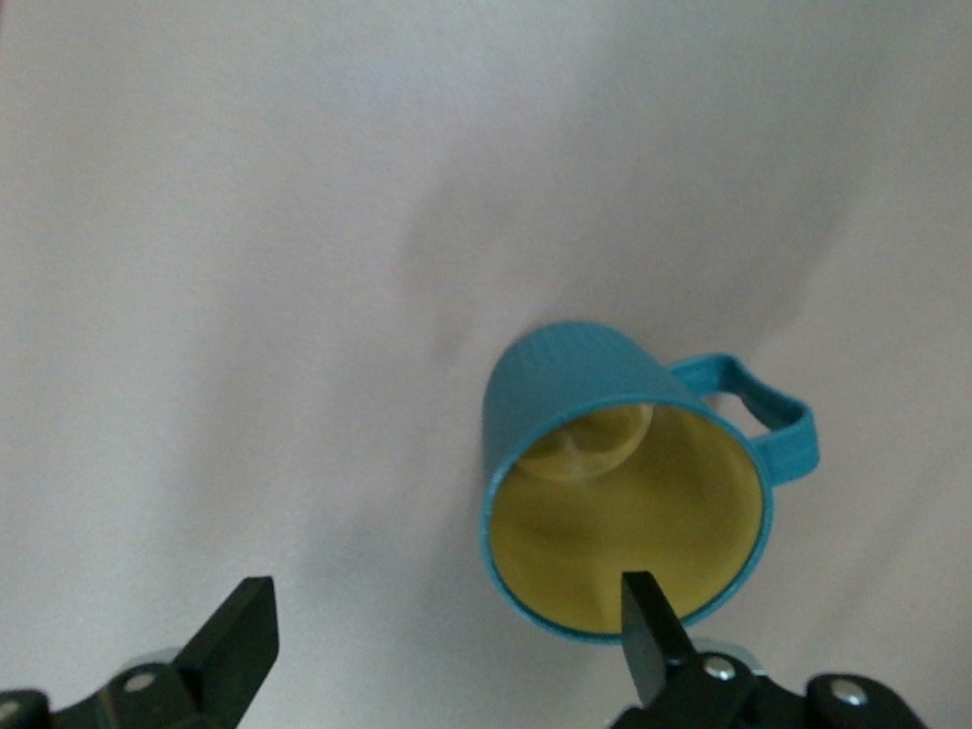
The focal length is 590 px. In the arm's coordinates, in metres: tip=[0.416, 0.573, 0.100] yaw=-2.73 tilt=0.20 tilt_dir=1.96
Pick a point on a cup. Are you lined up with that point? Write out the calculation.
Cup: at (615, 474)
Spot straight below the gripper: (463, 429)
Offset right in the image ~ 0.064 m
Offset up in the image ~ -0.011 m
Image right, in the arm's axes = (cos(yaw), sin(yaw)) = (cos(-2.73), sin(-2.73)) = (-0.916, -0.400)
Image up, in the arm's axes = (-sin(yaw), cos(yaw)) = (0.400, -0.916)
Move = offset right * image right + offset up * image up = 0.064 * (-0.916, -0.400) + (-0.011) * (0.400, -0.916) = (-0.063, -0.016) m
Goal = tip + move = (0.416, 0.573) + (-0.063, -0.016) = (0.353, 0.557) m
Distance to move = sqrt((-0.063)**2 + (-0.016)**2) = 0.065 m
Lined up (within 0.02 m)? 0.065 >= 0.02, so no
